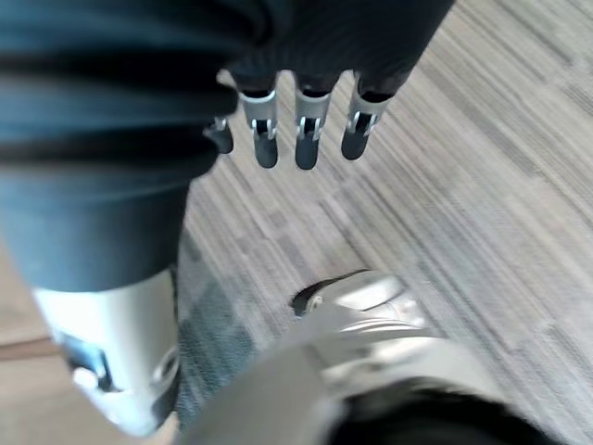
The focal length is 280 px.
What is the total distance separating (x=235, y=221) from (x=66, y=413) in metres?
0.42

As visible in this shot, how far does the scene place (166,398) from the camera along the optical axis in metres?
0.08

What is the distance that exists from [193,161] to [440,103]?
69.5cm

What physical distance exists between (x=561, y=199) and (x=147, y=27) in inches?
28.74

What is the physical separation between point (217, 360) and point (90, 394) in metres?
0.55

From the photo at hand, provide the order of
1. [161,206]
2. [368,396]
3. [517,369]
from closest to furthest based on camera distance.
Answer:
[161,206] → [368,396] → [517,369]

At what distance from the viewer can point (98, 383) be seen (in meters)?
0.07

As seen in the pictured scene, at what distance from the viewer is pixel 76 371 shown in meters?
0.07

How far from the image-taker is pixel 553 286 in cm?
50.4

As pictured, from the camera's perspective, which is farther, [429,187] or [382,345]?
[429,187]

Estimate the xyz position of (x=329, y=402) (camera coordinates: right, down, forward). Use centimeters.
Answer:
(2.0, 8.4, 13.9)

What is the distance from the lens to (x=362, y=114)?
13.2cm

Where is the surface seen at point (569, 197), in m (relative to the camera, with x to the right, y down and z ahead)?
(0.537, -0.068, 0.527)

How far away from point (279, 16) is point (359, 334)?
177 millimetres

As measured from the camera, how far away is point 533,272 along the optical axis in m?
0.51

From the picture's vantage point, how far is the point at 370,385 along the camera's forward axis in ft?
0.48

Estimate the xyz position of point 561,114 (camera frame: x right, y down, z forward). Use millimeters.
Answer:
(556, -243, 560)

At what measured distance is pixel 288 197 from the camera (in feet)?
2.01

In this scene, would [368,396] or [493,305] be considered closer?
[368,396]

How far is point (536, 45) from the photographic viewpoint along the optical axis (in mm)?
593

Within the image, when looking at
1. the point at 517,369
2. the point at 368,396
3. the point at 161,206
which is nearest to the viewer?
the point at 161,206

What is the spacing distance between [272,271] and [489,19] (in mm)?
743

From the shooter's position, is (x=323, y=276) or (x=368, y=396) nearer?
(x=368, y=396)
